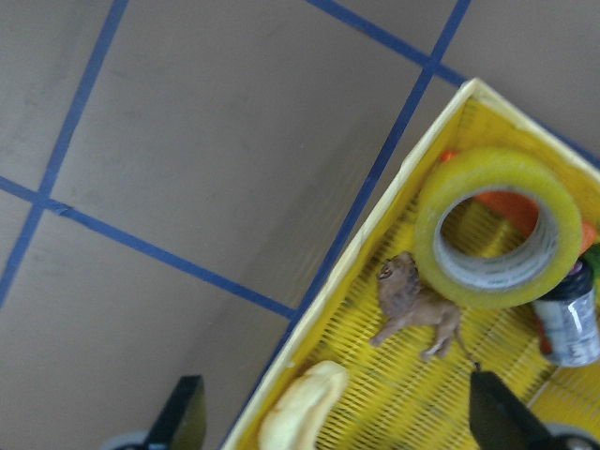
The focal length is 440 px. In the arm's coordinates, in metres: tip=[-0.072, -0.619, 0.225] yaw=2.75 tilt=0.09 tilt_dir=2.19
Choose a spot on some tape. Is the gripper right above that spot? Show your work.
Tape: pixel (513, 278)
Spot straight below the gripper: (298, 256)
Gap right in the picture ≈ 0.154 m
Gap up in the picture ≈ -0.009 m
Picture right, in the arm's axes = (cos(yaw), sin(yaw)) = (cos(2.75), sin(2.75)) = (-0.924, 0.382)
Picture up, in the arm's axes = (-sin(yaw), cos(yaw)) = (-0.382, -0.924)
Move = gap right × picture right + gap up × picture up = 0.154 × (-0.924, 0.382) + (-0.009) × (-0.382, -0.924) = (-0.139, 0.067) m
Target = tip + move = (-0.072, -0.619) + (-0.139, 0.067) = (-0.211, -0.552) m
Length of the move = √((-0.139)² + 0.067²) = 0.154 m
Lined up (within 0.02 m)? 0.154 ≥ 0.02, so no
